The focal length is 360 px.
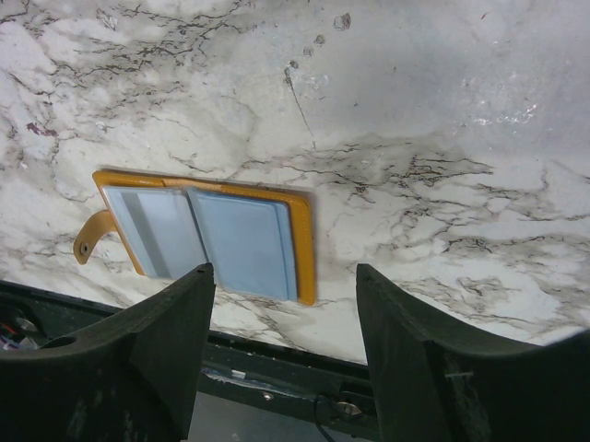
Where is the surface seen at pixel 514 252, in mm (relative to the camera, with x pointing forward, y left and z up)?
(205, -124, -17)

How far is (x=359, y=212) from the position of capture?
0.716ft

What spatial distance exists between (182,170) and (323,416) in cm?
31.8

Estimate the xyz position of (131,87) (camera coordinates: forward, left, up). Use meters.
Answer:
(0.207, 0.096, 0.078)

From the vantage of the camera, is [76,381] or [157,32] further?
[157,32]

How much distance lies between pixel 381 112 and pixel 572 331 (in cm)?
19.3

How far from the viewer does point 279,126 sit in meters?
0.196

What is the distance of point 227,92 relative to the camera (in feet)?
0.629

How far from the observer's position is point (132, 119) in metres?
0.221

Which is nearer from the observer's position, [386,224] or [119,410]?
[119,410]

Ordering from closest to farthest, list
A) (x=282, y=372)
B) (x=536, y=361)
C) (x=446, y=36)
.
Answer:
1. (x=536, y=361)
2. (x=446, y=36)
3. (x=282, y=372)

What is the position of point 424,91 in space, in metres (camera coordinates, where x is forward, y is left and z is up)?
(0.164, -0.058, 0.060)

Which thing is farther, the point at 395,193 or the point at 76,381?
the point at 395,193

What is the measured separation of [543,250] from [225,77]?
19.7 centimetres

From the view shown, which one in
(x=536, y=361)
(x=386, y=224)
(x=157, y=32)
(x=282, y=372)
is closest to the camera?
(x=536, y=361)

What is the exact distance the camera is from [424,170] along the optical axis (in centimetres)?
18.9

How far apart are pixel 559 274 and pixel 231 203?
199mm

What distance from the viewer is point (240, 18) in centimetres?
16.6

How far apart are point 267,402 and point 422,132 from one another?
1.226 feet

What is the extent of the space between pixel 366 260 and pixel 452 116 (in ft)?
0.354

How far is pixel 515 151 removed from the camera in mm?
170

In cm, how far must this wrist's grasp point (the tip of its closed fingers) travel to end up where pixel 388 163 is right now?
8.6

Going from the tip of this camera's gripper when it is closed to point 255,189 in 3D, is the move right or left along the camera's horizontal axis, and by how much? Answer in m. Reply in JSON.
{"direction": "left", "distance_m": 0.020}

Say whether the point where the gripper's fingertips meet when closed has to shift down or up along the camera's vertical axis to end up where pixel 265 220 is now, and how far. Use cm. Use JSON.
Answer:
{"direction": "up", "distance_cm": 2.1}

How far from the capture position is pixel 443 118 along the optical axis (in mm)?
169

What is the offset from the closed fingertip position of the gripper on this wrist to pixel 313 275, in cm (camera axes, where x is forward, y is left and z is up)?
(10.9, -1.7, -1.8)

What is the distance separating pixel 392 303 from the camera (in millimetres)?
97
